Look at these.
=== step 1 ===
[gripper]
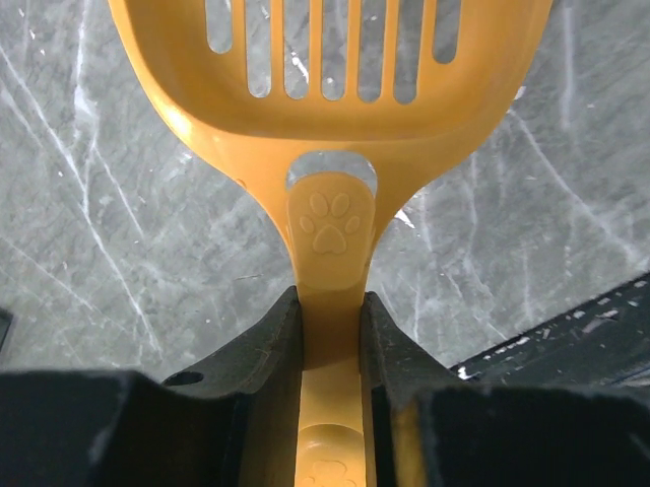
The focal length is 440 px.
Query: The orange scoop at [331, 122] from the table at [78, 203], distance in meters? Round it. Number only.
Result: 0.21
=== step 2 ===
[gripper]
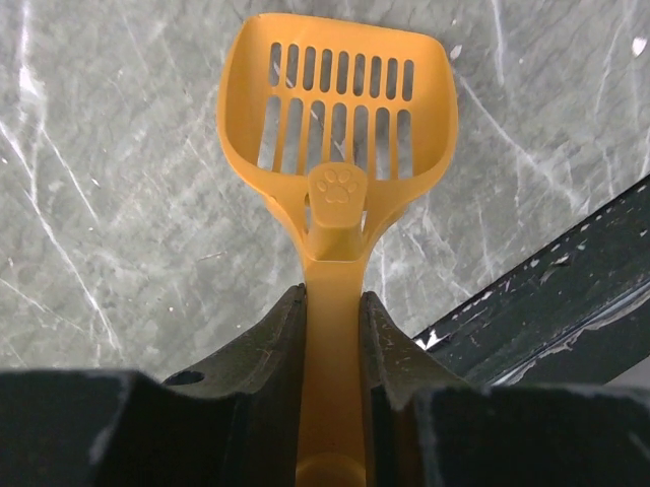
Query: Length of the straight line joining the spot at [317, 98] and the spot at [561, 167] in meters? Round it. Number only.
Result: 0.16
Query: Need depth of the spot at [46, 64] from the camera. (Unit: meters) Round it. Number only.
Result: 0.25
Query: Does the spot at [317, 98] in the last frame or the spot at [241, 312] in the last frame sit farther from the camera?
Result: spot at [241, 312] in the last frame
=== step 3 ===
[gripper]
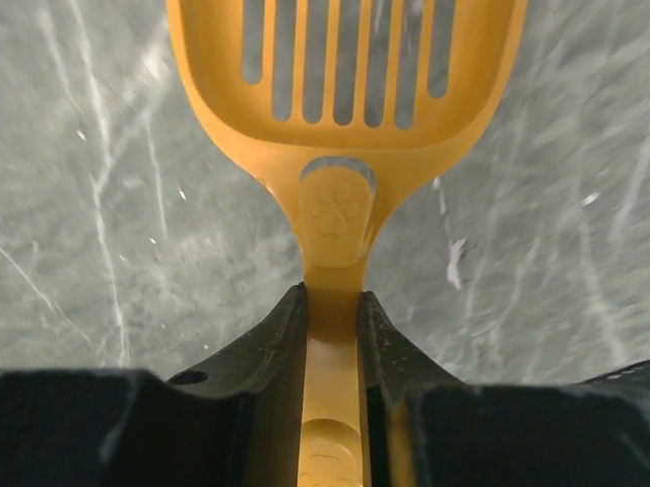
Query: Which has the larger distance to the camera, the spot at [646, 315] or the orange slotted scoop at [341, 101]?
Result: spot at [646, 315]
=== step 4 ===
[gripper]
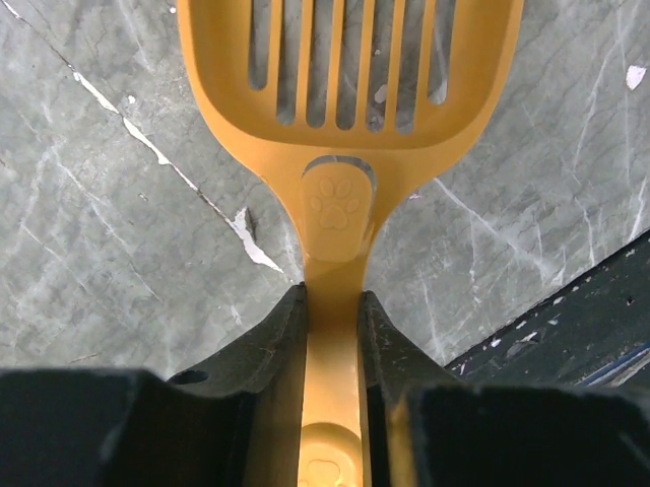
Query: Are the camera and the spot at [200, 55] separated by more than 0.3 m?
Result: no
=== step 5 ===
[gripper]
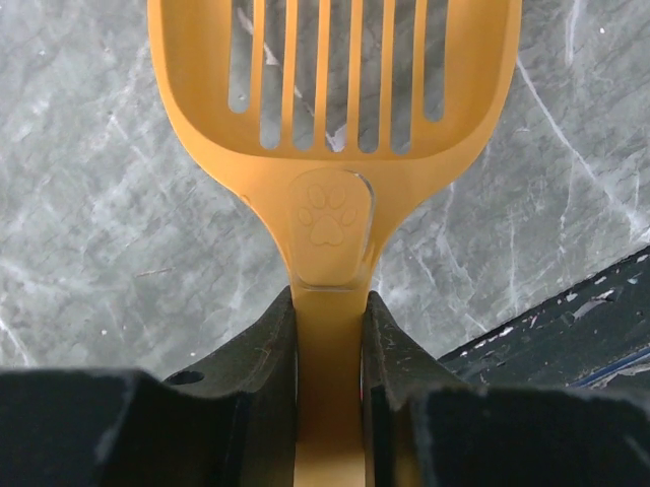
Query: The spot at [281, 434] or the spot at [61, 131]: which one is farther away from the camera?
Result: spot at [61, 131]
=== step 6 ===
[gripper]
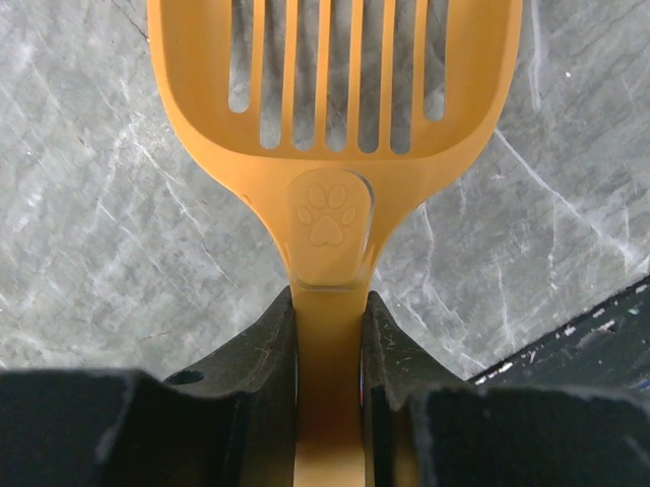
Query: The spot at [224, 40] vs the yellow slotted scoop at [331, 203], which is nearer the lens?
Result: yellow slotted scoop at [331, 203]
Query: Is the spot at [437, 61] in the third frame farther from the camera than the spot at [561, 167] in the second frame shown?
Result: no
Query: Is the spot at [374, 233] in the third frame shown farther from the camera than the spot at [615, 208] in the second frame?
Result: no
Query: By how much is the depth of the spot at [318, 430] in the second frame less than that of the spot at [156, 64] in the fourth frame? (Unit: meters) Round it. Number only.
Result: 0.04
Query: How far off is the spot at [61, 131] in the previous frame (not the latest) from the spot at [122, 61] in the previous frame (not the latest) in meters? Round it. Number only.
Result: 0.04
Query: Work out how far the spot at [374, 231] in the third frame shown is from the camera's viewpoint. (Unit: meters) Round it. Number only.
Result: 0.13
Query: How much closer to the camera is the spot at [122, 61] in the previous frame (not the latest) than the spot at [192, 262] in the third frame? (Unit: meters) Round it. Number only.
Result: 0.06
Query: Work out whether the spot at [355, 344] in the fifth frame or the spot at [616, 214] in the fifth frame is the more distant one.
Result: spot at [616, 214] in the fifth frame
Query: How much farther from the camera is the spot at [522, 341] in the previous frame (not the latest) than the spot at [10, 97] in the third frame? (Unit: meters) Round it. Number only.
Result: 0.03
